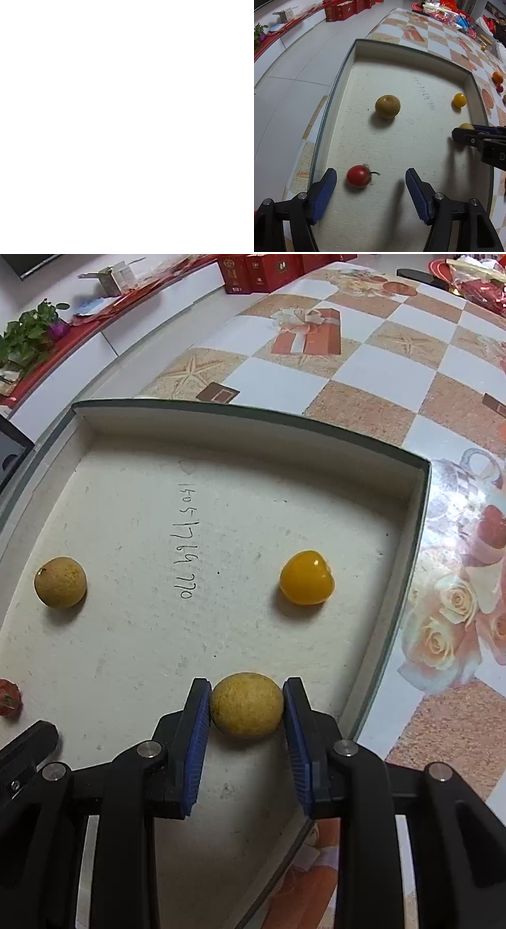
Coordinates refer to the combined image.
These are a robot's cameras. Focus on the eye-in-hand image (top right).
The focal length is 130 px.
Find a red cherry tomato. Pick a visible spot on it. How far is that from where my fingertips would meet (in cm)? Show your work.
Where the fingertips would meet: pixel (370, 170), depth ≈ 13.1 cm
Red cherry tomato: pixel (358, 176), depth ≈ 11.1 cm
Ahead = object depth - fingertip depth = 11.1 - 13.1 = -2.0 cm
Right of the fingertips ≈ -1.0 cm
Down from the fingertips ≈ 0.1 cm
Distance = √(ahead² + right² + down²) = √((-2.0)² + (-1.0)² + 0.1²) = 2.2 cm
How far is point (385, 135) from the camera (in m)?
0.144
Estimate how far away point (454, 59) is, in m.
0.217
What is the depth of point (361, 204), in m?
0.120
